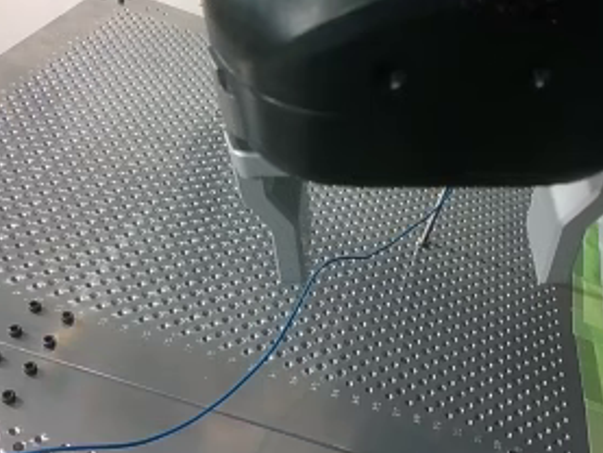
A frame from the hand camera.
1. dist pixel (371, 340) to pixel (75, 375) in cm?
27.4
2. How much distance separates the camera from the post at (429, 218) in cm?
78.7
3. Tell me how far into the scene pixel (475, 216) sits, measured from the camera. Measure in cm.
87.3
4. does pixel (436, 255) sit closer to the lens than pixel (75, 375) does
(Y/N)
N
5. Is pixel (371, 340) farther from the camera than pixel (382, 199), or is it the other way around?
pixel (382, 199)
6. Where along the depth axis is pixel (547, 369), counting from the camera in cm?
68.5
